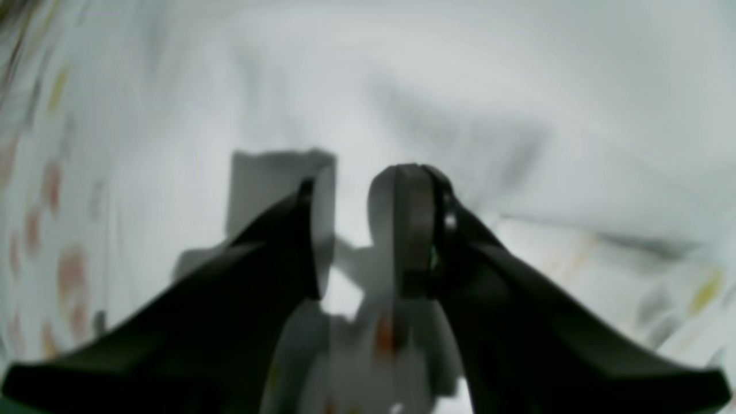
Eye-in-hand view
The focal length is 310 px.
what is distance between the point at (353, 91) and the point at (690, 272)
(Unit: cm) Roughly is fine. approx. 14 cm
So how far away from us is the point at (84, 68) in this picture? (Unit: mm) approx. 136 mm
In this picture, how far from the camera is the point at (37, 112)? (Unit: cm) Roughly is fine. approx. 13 cm
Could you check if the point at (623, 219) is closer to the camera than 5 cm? no
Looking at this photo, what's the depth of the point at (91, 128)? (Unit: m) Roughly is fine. approx. 0.13 m
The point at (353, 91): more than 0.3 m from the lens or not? no
